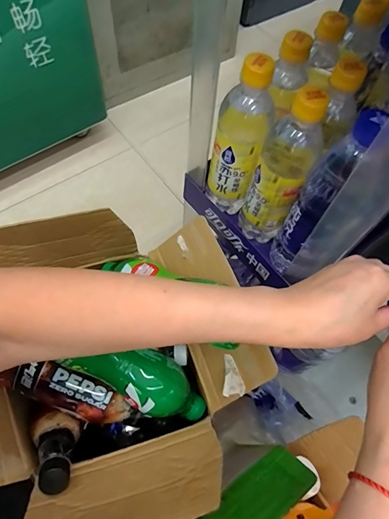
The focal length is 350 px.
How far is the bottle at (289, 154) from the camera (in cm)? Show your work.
Opposite edges: (323, 90), (244, 234)
Real size ≈ 18.1 cm
Size in pixels = √((323 - 244)² + (234 - 90)²) = 164 px
Depth = focal length · real size / size in pixels = 350 · 18.1 / 164 = 38.6 cm
